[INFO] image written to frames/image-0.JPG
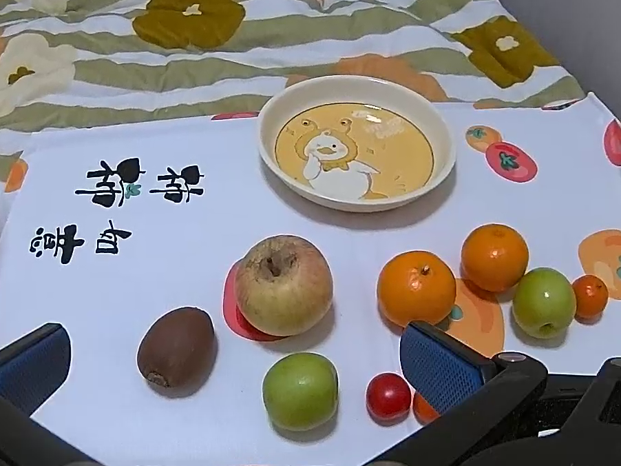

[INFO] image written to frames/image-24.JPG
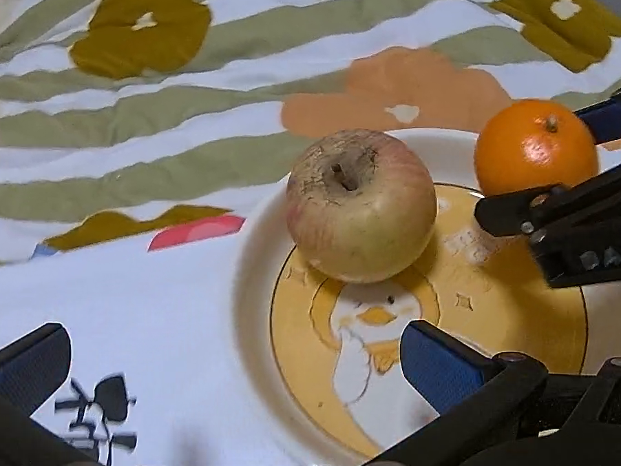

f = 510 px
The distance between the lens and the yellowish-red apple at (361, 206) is 21.4 cm.
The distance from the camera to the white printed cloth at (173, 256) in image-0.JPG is 44.5 cm.
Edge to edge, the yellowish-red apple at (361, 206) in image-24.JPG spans 6.9 cm.
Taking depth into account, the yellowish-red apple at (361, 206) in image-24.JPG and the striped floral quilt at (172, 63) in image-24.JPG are 60.6 cm apart.
